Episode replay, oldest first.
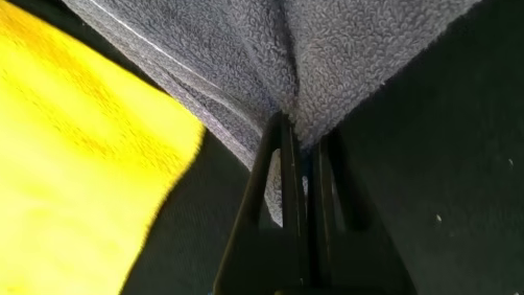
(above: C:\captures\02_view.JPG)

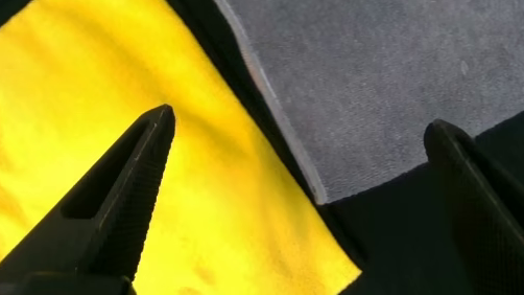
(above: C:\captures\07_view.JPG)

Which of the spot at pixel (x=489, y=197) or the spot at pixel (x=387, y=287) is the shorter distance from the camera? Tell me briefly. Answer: The spot at pixel (x=489, y=197) is the nearer one.
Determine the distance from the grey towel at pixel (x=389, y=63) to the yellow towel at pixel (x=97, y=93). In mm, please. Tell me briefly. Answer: Around 183 mm, point to point.
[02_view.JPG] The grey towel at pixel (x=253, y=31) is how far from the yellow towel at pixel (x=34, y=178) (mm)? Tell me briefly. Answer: Close to 137 mm.
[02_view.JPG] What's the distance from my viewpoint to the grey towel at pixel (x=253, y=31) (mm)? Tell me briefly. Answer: 131 mm, roughly.
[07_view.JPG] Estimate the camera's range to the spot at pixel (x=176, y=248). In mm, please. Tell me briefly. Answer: It's 229 mm away.
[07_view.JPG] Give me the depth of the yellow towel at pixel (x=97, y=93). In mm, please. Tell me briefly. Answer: I'd say 220 mm.
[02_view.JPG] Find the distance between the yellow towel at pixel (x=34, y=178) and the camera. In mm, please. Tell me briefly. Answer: 176 mm, roughly.
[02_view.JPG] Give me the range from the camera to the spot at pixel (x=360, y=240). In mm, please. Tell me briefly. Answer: Roughly 81 mm.
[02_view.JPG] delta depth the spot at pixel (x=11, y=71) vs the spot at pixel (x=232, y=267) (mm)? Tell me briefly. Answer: Around 71 mm, I think.
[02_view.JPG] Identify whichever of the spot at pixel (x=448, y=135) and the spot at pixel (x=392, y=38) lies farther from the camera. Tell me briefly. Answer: That's the spot at pixel (x=448, y=135).
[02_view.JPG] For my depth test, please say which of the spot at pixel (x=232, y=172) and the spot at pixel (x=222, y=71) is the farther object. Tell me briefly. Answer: The more distant is the spot at pixel (x=232, y=172).
